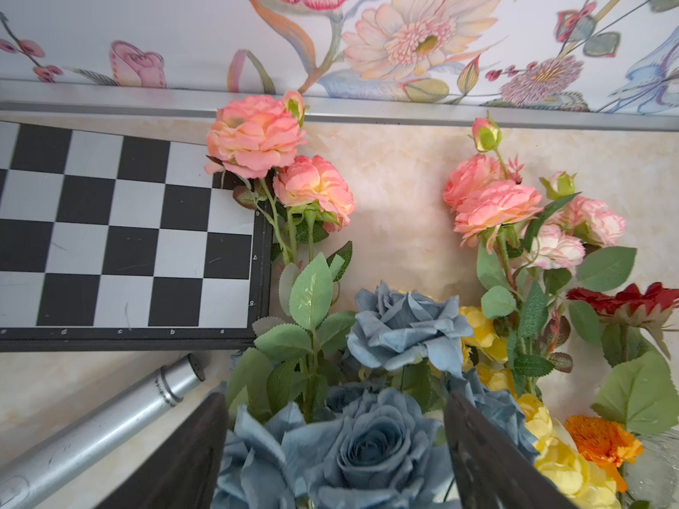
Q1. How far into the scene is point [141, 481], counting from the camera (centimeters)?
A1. Its depth is about 6 cm.

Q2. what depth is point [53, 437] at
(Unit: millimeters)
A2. 201 mm or so.

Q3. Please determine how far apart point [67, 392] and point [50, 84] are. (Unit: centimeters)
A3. 27 cm or so.

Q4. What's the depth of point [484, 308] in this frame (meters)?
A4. I'd estimate 0.24 m.

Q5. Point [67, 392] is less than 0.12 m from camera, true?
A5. No

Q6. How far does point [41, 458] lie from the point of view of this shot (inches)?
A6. Close to 8 in.

